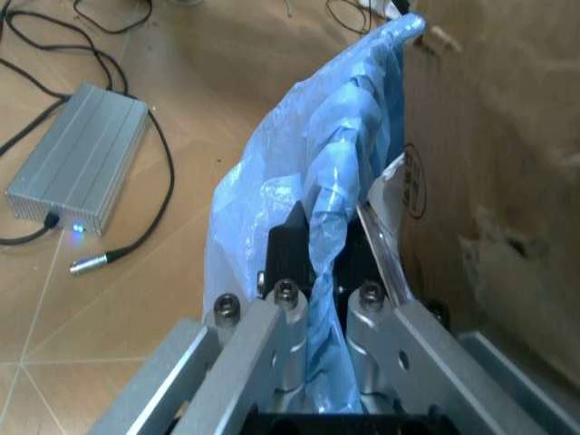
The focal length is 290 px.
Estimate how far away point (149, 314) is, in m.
0.470
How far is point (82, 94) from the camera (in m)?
0.598
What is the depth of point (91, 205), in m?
0.487
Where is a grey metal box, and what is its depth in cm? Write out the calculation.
Pixel: (80, 170)
Edge pixels: (55, 210), (107, 90)
Apparent span = √((107 − 55)² + (210 − 90)²) = 131 px
True span ≈ 24.2 cm
Depth = focal length × true span ÷ apparent span = 290 × 24.2 ÷ 131 = 53.6 cm
